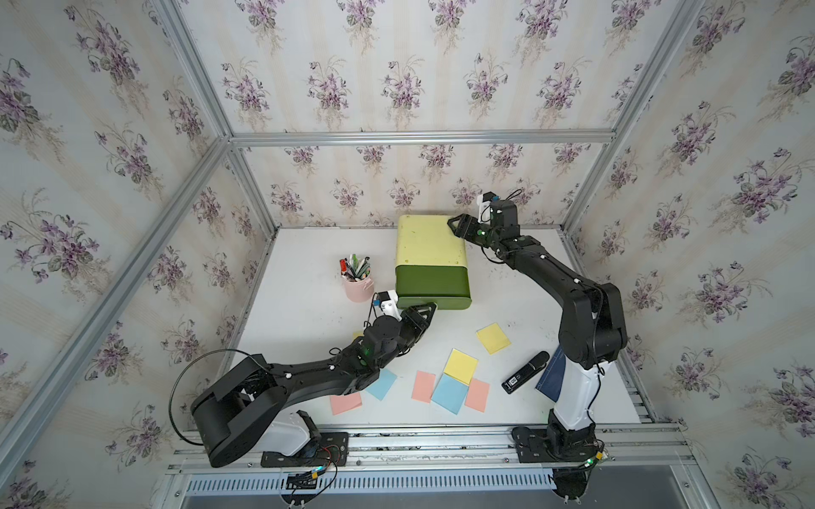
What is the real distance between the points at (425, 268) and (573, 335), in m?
0.43
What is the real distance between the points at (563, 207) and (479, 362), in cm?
72.5
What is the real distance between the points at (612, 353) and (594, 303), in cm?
8.9
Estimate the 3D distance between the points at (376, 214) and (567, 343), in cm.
85.3
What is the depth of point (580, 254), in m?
1.21
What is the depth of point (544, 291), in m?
0.63
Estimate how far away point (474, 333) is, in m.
0.94
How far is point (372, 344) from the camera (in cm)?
60.7
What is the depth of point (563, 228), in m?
1.26
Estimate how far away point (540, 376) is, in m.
0.86
